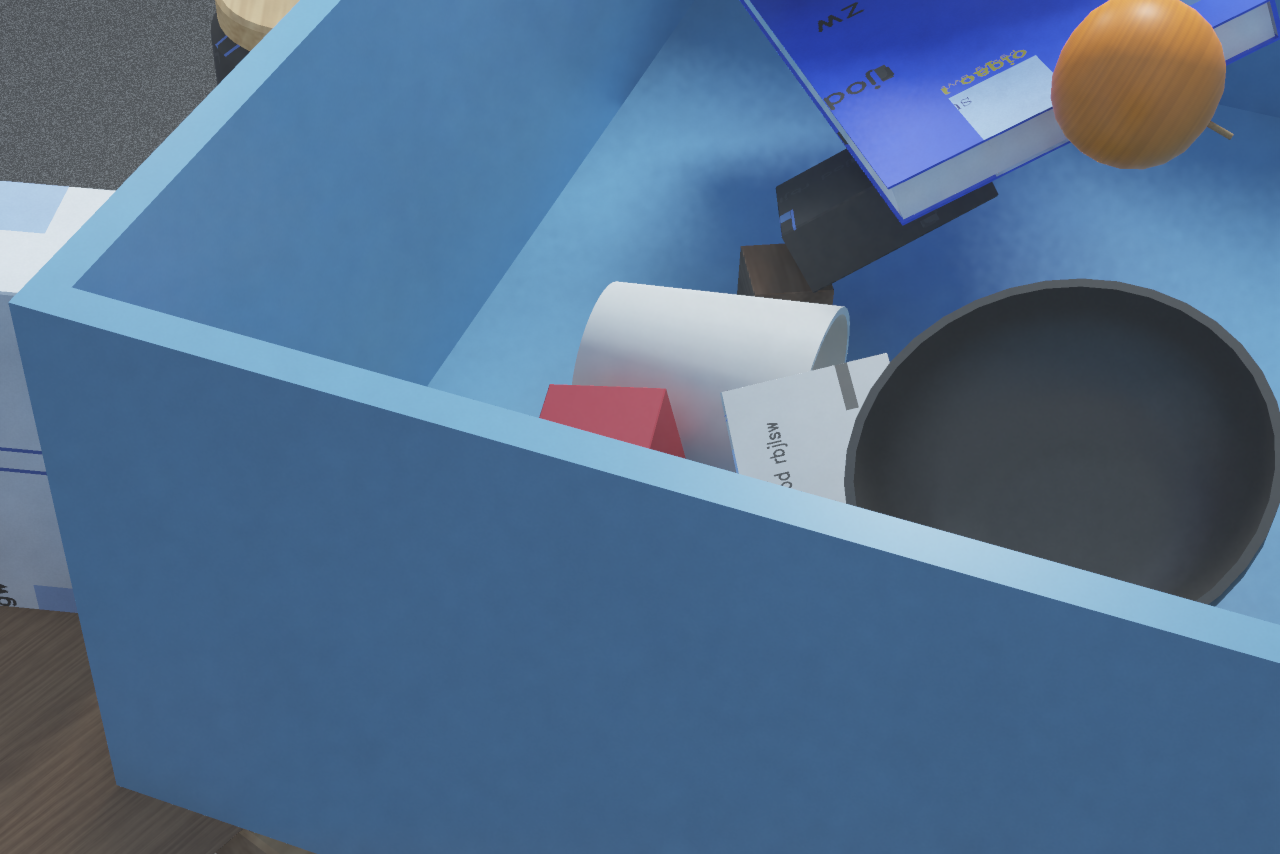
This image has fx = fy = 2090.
<question>How far away does the bowl at pixel (1079, 435) sit from the point where this was shot? Give it in cm. Leave out the unit.</question>
<answer>65.1</answer>
<question>How far does the spot at pixel (1227, 670) lie from the point of view of this shot? Give it in cm. Leave out the unit.</question>
<answer>51.4</answer>
<question>Please report the distance between the lens and the spot at pixel (735, 844). Give it in cm. Leave out the unit.</question>
<answer>63.2</answer>
<question>Is it the case that the spot at pixel (314, 575) is closer to the camera than the spot at pixel (742, 133)?</question>
<answer>yes</answer>
<question>From this vantage point, how far off is the spot at pixel (932, 769)? Give it in cm. Leave out the unit.</question>
<answer>57.7</answer>
